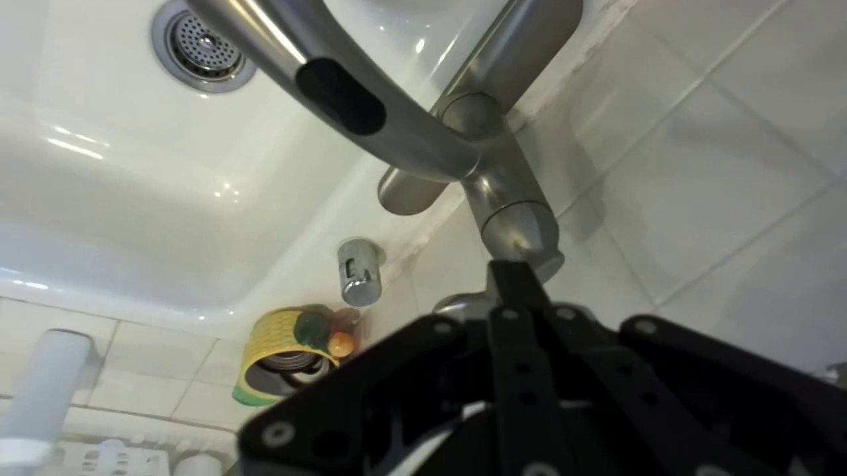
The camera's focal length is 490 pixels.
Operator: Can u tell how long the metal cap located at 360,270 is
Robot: 7.7 cm.
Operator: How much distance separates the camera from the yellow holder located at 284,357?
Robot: 60.2 cm.
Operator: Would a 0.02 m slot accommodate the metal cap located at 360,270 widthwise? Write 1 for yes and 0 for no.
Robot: 0
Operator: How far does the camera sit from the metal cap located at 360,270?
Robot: 50.5 cm.
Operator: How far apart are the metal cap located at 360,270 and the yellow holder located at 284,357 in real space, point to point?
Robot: 18.4 cm.
